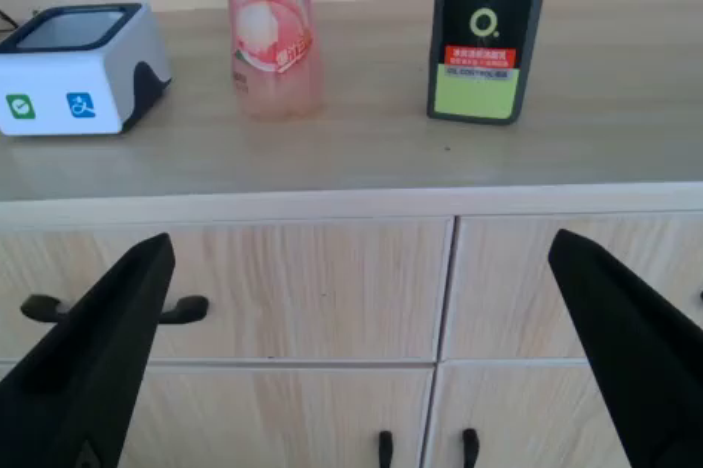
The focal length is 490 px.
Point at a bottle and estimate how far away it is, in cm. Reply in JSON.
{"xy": [277, 61], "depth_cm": 33.0}
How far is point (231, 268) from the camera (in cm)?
33.6
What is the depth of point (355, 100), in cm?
40.2
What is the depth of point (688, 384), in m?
0.077
